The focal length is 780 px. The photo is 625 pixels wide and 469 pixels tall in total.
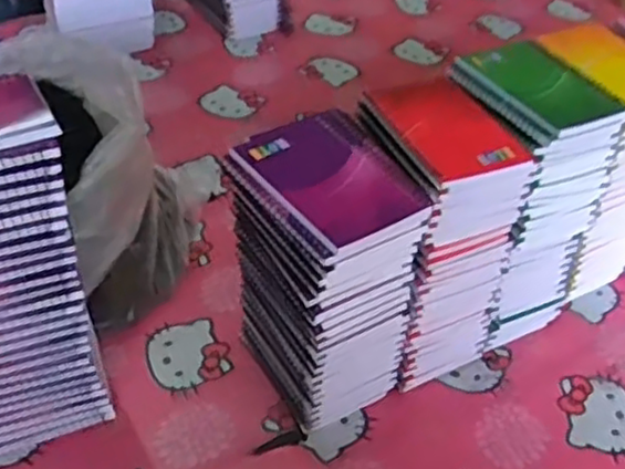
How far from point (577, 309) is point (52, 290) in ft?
1.696

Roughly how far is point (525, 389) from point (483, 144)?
0.261 m

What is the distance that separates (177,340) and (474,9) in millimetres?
908

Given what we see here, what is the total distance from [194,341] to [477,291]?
27.4 cm

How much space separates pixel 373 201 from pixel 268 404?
26.8 cm

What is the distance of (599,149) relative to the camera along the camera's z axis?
2.104 feet

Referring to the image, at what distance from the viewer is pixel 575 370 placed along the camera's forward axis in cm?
74.6

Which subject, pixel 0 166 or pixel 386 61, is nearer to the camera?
pixel 0 166

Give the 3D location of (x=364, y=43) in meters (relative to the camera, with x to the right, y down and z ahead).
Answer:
(0.082, -0.303, 1.236)

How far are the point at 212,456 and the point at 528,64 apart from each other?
0.436 m

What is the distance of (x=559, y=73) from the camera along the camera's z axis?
674mm

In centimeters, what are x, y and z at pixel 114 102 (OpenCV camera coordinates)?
(-20.2, -13.5, 81.0)

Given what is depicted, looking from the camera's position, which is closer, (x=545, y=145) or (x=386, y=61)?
(x=545, y=145)

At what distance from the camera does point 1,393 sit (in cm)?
63.0

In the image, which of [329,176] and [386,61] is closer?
[329,176]

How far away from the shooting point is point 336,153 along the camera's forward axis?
0.570 meters

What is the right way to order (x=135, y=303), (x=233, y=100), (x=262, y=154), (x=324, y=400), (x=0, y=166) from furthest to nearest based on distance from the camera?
(x=233, y=100), (x=135, y=303), (x=324, y=400), (x=262, y=154), (x=0, y=166)

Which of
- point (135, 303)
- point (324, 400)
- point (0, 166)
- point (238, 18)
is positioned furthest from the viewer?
point (238, 18)

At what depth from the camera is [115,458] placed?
2.183 feet

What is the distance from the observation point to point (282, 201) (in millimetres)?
527

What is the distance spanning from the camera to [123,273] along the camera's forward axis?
0.774m

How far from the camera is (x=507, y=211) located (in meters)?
0.617

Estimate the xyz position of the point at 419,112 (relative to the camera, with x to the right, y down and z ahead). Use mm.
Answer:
(86, -98, 626)
